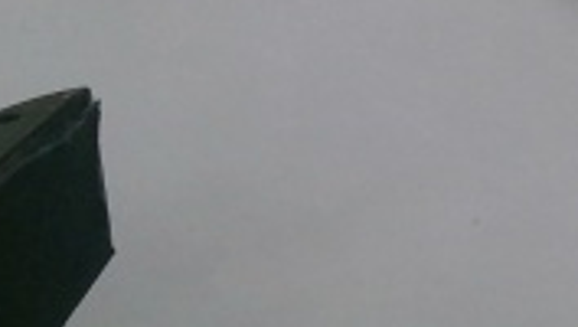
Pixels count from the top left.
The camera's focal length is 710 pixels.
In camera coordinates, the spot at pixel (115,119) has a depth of 8.1 inches.
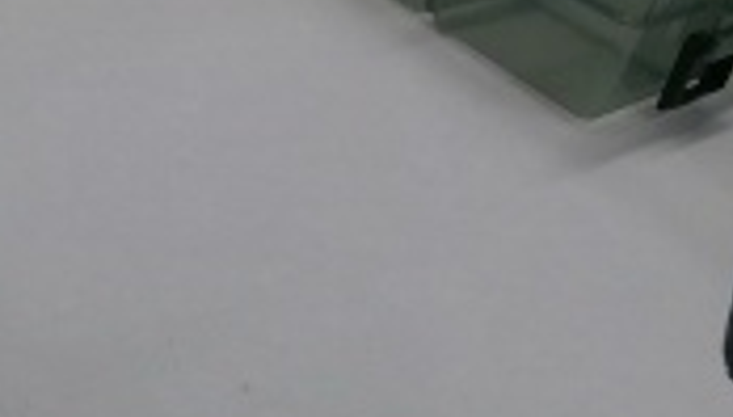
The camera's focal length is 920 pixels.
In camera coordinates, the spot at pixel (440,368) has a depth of 7.5 inches.
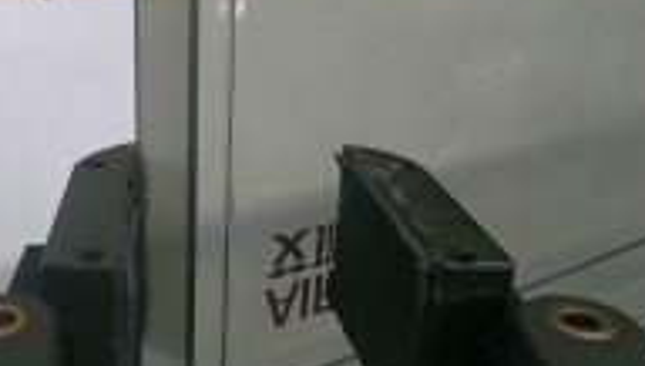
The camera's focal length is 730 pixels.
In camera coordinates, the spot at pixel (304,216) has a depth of 5.0 inches.
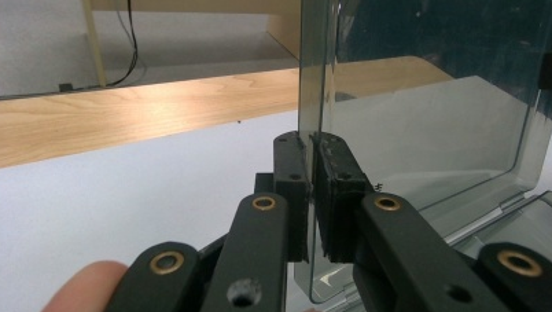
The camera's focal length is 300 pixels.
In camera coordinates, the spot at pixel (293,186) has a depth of 3.2 inches.
